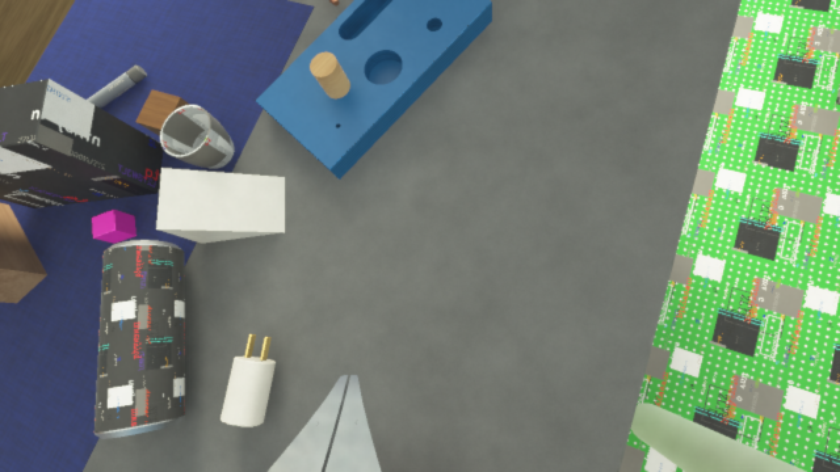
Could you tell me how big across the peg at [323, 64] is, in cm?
2.1
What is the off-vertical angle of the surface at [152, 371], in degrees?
34
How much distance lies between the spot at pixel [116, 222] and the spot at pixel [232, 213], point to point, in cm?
10.9
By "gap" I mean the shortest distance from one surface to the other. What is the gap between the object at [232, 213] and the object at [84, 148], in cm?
4.6
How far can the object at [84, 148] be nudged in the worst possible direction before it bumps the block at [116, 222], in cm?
1.9
